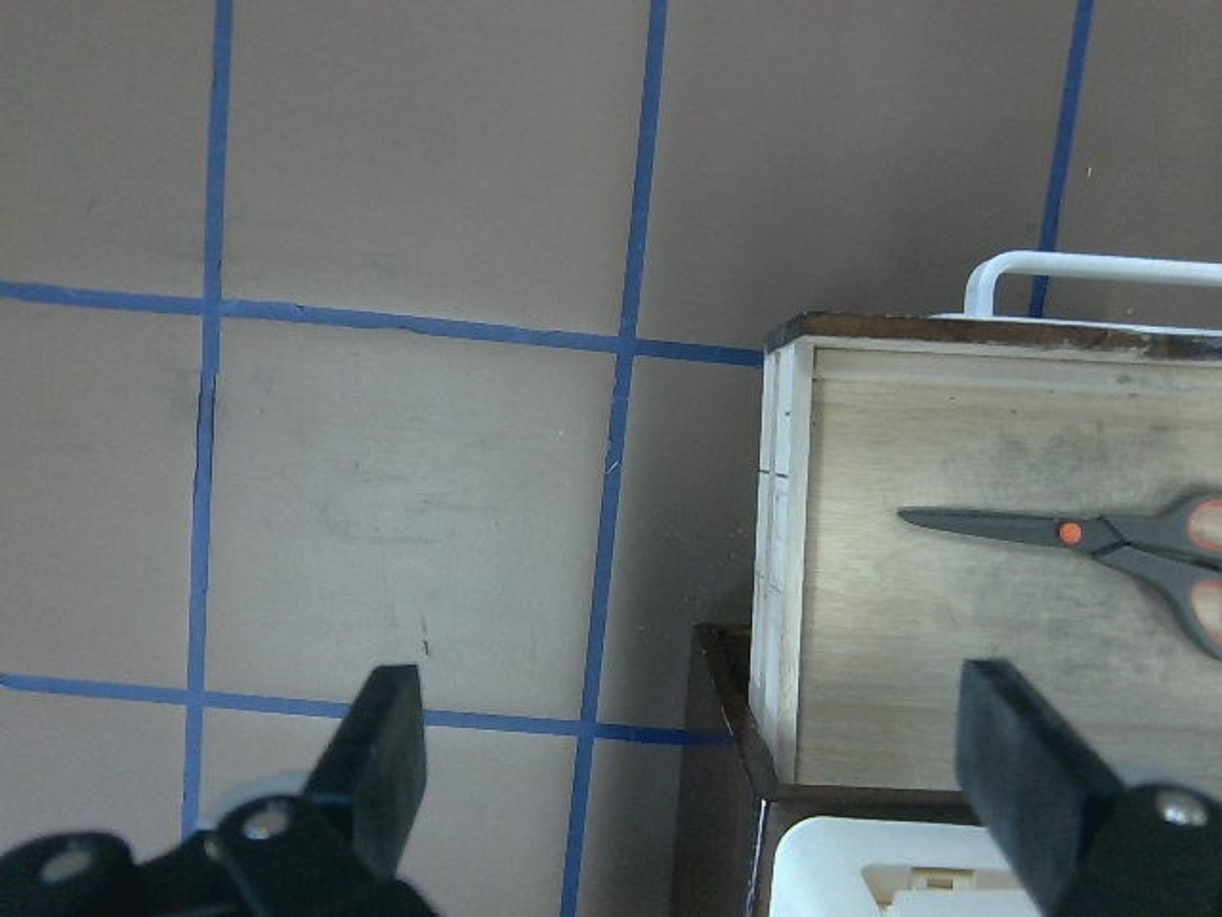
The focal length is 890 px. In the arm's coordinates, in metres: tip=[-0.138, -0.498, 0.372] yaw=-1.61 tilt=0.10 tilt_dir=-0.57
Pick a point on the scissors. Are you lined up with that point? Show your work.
Scissors: pixel (1169, 549)
Spot straight below the gripper: (627, 448)
Error right in the picture: about 0.250 m
Error up in the picture: about -0.040 m
Picture right, in the arm's axes = (cos(yaw), sin(yaw)) = (cos(-1.61), sin(-1.61)) = (-0.039, -0.999)
Picture up, in the arm's axes = (-sin(yaw), cos(yaw)) = (0.999, -0.039)
Move = error right * picture right + error up * picture up = 0.250 * (-0.039, -0.999) + (-0.040) * (0.999, -0.039) = (-0.050, -0.248) m
New position = tip + move = (-0.138, -0.498) + (-0.050, -0.248) = (-0.188, -0.746) m
Length of the move = sqrt((-0.050)^2 + (-0.248)^2) = 0.253 m
Lined up (within 0.02 m)? 0.253 >= 0.02, so no
